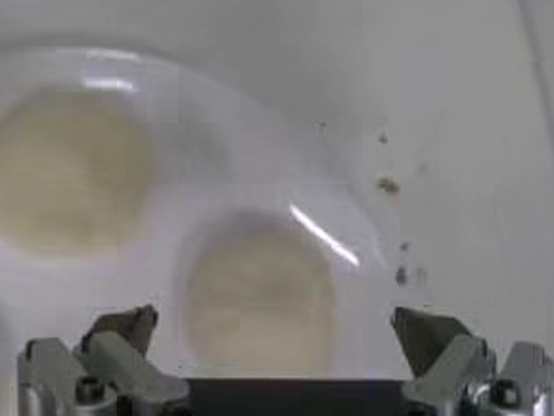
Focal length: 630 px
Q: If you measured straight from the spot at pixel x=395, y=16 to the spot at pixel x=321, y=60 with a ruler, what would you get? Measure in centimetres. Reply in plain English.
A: Roughly 6.5 cm.
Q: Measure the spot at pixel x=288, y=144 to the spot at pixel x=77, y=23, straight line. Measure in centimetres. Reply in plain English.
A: About 12.9 cm apart.
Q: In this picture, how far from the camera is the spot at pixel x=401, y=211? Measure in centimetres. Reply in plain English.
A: 36.7 cm from the camera.
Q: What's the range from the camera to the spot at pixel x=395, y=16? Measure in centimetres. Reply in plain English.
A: Its depth is about 39.3 cm.
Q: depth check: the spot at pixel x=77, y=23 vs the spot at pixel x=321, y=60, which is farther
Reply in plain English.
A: The more distant is the spot at pixel x=321, y=60.
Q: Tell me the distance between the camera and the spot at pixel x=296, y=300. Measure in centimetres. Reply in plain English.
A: The camera is 33.4 cm from the spot at pixel x=296, y=300.
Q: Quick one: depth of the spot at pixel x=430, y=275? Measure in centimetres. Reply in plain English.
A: Close to 36.7 cm.
